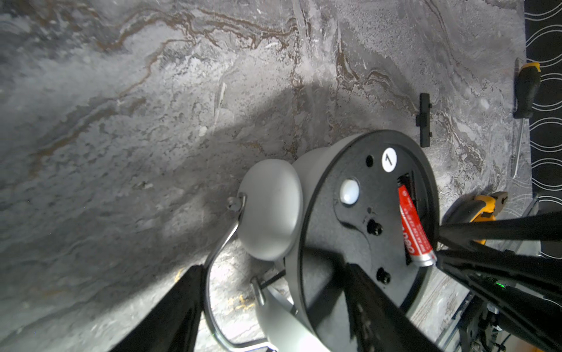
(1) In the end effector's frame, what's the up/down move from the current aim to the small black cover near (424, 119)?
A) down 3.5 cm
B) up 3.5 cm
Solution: B
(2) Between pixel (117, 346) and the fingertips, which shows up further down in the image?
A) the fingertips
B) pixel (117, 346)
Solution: B
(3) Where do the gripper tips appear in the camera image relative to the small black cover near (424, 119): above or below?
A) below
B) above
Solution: A
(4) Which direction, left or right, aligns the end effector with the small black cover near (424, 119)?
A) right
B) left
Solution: A
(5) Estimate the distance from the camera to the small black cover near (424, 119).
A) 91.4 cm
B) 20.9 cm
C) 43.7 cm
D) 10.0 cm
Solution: B
